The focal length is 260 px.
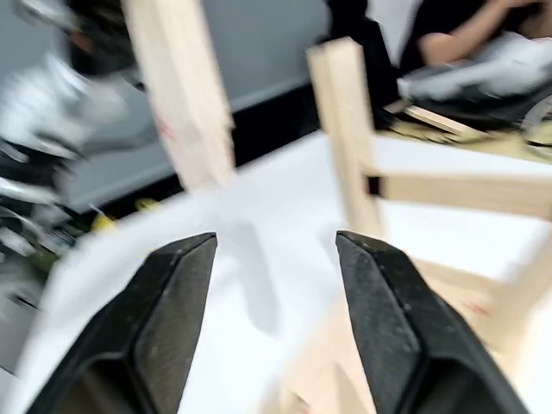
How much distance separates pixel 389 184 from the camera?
198 millimetres

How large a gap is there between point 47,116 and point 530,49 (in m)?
0.747

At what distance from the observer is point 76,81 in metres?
0.217

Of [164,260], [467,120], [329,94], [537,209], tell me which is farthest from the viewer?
[467,120]

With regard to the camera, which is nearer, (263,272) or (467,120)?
(263,272)

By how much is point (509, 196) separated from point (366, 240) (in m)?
0.130

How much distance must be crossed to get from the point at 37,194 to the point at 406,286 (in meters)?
0.354

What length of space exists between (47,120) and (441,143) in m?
0.588

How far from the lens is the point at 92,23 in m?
0.176

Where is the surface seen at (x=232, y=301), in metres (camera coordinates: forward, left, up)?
(0.328, 0.054, -0.099)

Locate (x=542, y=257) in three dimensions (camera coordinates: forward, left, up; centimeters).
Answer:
(14.6, -15.1, -2.0)

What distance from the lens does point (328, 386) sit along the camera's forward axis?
0.199 metres

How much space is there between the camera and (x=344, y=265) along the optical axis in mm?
98

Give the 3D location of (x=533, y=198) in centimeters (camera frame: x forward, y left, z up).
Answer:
(14.6, -14.5, 1.3)

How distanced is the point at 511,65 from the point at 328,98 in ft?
1.687

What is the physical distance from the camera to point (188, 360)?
0.076 metres

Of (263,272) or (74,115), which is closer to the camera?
(74,115)

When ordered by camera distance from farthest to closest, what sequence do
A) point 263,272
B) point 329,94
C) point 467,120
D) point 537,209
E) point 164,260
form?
point 467,120 → point 263,272 → point 329,94 → point 537,209 → point 164,260

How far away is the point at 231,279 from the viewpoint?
360mm

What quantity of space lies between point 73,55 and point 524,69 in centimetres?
67.1

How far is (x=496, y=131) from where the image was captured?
18.77 inches

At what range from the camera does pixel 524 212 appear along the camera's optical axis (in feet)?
0.496

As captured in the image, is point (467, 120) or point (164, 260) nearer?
point (164, 260)
